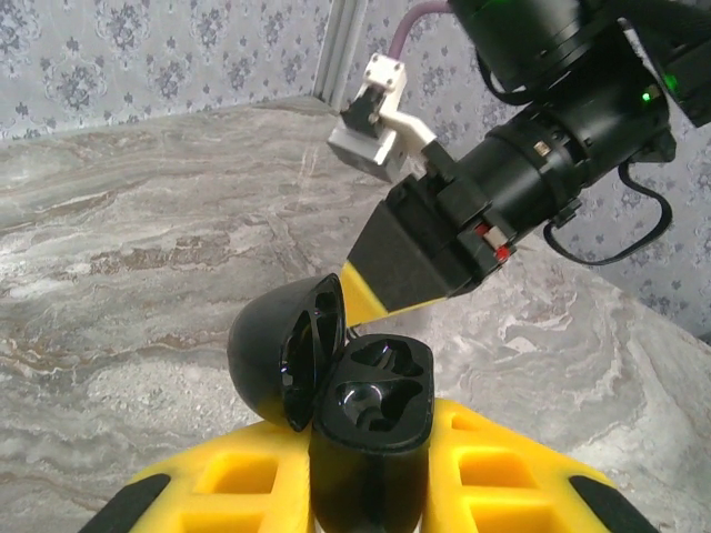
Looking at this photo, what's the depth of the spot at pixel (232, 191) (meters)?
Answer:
0.485 m
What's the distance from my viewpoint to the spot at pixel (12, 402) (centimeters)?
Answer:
26.0 cm
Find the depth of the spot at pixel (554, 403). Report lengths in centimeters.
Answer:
39.0 cm
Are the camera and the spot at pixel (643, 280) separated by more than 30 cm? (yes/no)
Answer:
yes
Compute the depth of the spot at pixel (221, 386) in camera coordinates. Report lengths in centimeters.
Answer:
30.8 cm
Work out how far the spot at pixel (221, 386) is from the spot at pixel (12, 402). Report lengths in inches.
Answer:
4.8 in
